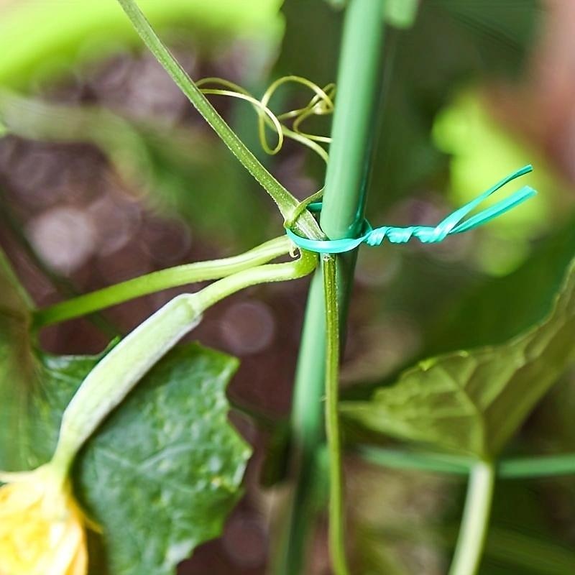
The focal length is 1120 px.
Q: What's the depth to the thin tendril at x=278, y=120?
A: 33 centimetres.
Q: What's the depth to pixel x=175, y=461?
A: 34 centimetres.
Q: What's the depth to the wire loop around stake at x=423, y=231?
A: 29 centimetres.
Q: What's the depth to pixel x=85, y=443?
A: 34 centimetres.
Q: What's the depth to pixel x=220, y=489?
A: 34 centimetres.
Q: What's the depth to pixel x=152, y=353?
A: 32 centimetres.
